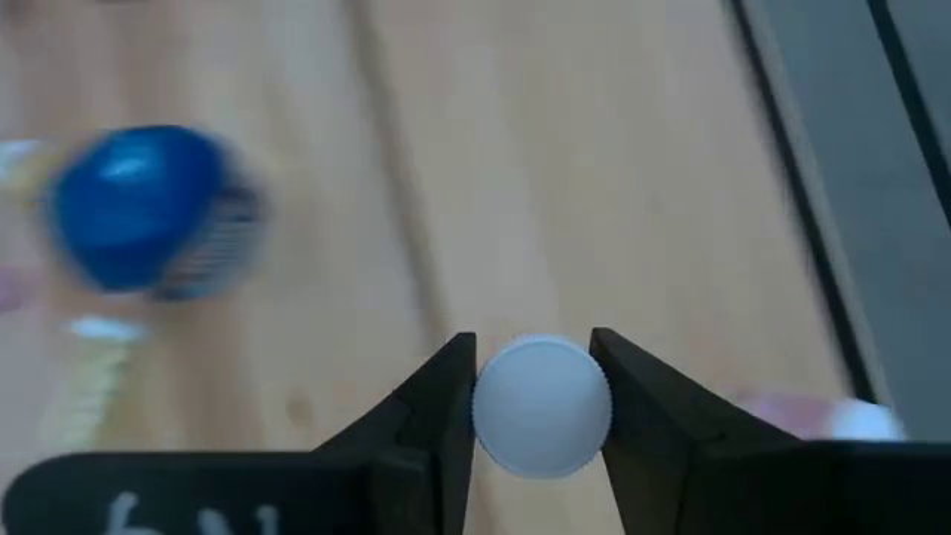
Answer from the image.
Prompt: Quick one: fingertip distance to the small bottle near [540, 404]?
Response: 2.3 centimetres

